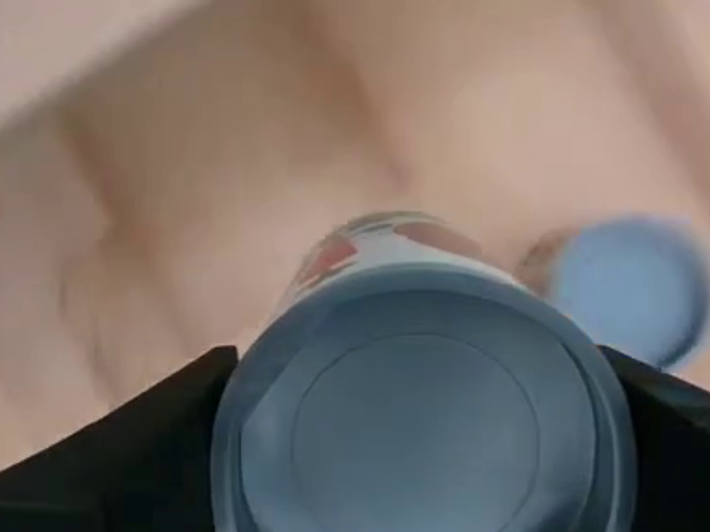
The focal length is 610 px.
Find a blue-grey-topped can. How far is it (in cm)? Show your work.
Position in the image: (426, 460)
Edge pixels: (220, 405), (624, 403)
Size in the image = sqrt((624 - 220)^2 + (405 - 403)^2) = 404 px
Real size ≈ 5.5 cm
Depth = focal length * real size / size in the image = 610 * 5.5 / 404 = 8.3 cm
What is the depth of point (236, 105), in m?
0.294
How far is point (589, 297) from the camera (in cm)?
22.7
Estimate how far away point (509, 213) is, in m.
0.285
